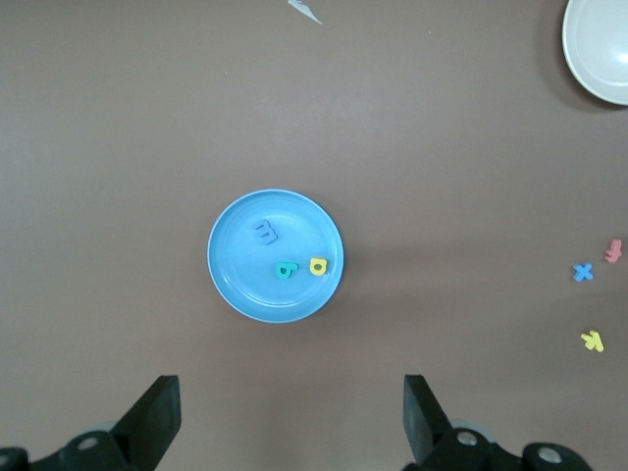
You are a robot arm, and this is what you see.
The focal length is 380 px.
How far into the scene is the blue plate, counting from the camera? Tell me briefly. -> 22.5 inches, roughly.
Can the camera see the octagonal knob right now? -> no
